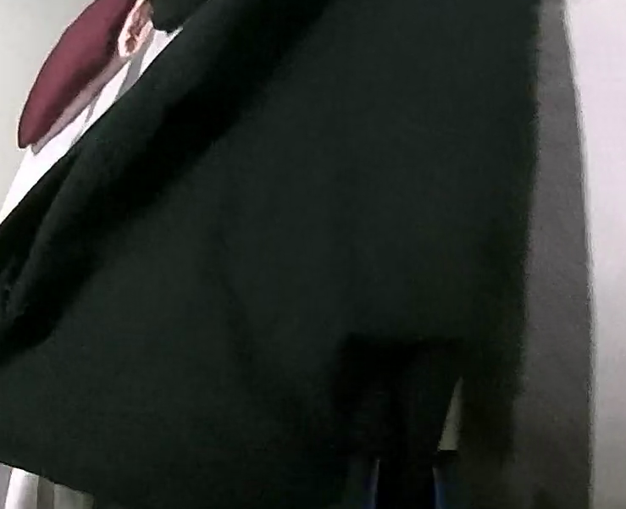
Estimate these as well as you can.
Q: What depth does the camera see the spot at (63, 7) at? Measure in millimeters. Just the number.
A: 2039
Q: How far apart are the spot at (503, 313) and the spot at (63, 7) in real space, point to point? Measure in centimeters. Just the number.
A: 254.7
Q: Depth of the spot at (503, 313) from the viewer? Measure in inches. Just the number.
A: 5.7
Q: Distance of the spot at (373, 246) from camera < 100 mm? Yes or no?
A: no
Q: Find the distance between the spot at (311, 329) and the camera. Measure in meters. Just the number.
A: 0.176
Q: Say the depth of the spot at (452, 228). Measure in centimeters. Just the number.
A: 16.5
